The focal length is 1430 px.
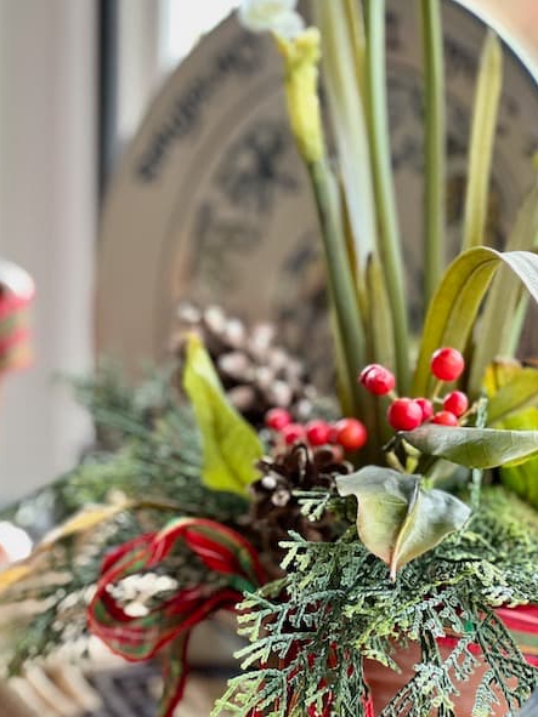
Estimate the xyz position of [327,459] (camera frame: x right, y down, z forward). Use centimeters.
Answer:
(2, 4, 51)

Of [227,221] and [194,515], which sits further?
[227,221]

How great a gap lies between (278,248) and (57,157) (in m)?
0.39

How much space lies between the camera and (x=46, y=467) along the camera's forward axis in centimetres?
122

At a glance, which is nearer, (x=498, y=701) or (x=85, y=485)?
(x=498, y=701)

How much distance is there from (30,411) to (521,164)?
66 cm

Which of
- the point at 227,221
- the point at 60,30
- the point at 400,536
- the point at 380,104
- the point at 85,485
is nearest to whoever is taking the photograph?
the point at 400,536

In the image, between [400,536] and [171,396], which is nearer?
[400,536]

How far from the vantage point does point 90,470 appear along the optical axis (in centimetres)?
65

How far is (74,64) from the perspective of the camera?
3.62 ft

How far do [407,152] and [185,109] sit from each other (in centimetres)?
15

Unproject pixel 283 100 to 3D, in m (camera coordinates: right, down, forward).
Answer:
(0.01, -0.14, 0.77)

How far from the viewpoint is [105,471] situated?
0.64m

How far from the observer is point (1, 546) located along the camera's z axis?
913 millimetres

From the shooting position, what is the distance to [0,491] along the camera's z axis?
1.23m

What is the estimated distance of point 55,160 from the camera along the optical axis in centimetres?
113

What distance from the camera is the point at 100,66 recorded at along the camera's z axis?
1.11m

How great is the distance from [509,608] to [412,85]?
1.04ft

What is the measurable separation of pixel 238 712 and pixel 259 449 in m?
0.14

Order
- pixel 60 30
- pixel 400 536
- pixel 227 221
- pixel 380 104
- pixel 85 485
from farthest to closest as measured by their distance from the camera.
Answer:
pixel 60 30 → pixel 227 221 → pixel 85 485 → pixel 380 104 → pixel 400 536

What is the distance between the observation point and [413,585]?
1.51 feet

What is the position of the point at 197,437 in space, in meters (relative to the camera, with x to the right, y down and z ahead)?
(-0.03, 0.04, 0.65)

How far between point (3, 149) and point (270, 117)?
44 cm
